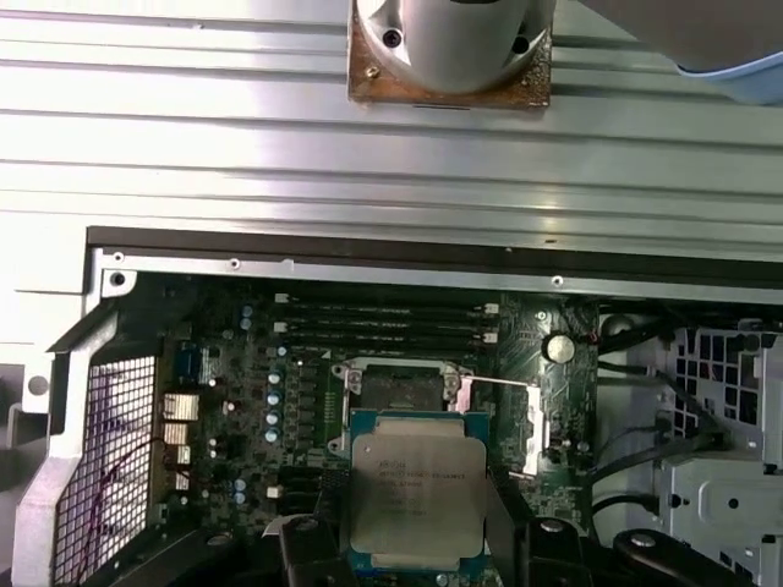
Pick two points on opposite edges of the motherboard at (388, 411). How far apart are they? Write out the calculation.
Actual span ≈ 30.1 cm
Edges: (166, 403), (594, 419)
Span in the image = √((594 − 166)² + (419 − 403)²) = 428 px
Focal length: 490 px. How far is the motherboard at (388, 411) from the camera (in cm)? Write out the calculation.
Depth = focal length × actual span / span in the image = 490 × 30.1 / 428 = 34.5 cm
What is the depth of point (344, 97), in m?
0.384
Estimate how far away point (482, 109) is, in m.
0.385
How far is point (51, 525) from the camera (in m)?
0.200
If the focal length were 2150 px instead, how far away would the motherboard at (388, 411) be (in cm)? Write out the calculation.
Depth = focal length × actual span / span in the image = 2150 × 30.1 / 428 = 151.2 cm
